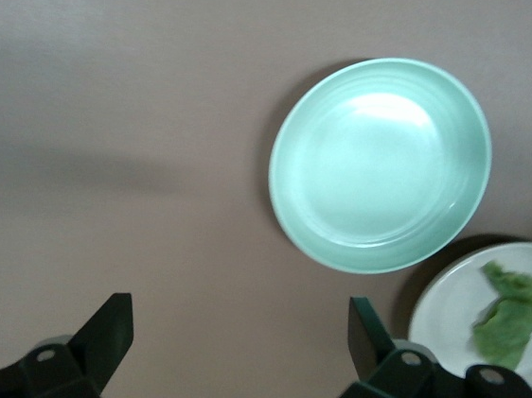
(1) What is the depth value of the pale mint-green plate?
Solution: Looks like 13.5 inches.
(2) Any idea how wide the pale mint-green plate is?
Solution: Something like 7.7 inches.
